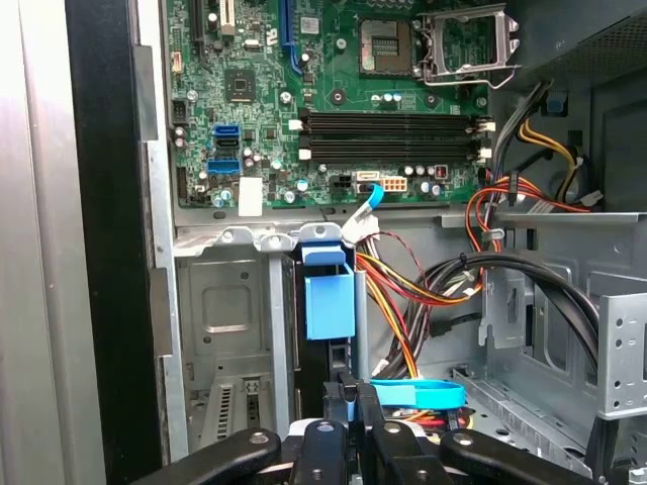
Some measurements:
By my estimate, the surface at <563, 412> is 26 centimeters from the camera.
Measured point to point, the surface at <489, 201> and the surface at <216, 15> are 24 centimeters apart.
Between the surface at <610, 440> and the surface at <216, 15>, the lens is nearest to the surface at <610, 440>.
The depth at the surface at <356, 353> is 18 centimeters.
Between the surface at <208, 358> and the surface at <610, 440>, the distance is 26 centimeters.
The direct distance between the surface at <532, 256> and the surface at <563, 412> works out to 11 centimeters.
The surface at <532, 256> lies at roughly 28 centimeters from the camera.
The camera is separated from the surface at <208, 358> by 31 centimeters.
